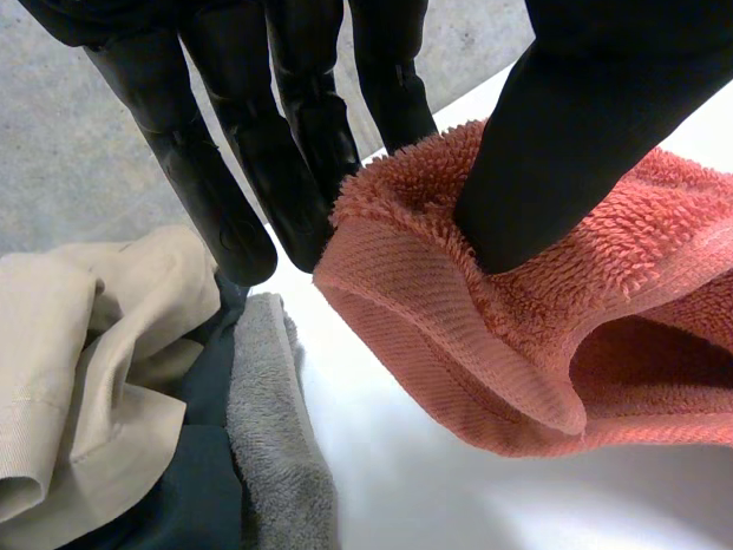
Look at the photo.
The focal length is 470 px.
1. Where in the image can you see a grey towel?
x=270, y=437
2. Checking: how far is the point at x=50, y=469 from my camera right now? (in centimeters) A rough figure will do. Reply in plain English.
The point at x=50, y=469 has a depth from the camera of 18 cm.
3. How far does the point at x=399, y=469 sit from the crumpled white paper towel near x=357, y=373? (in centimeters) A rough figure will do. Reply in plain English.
I don't see any crumpled white paper towel in this image.
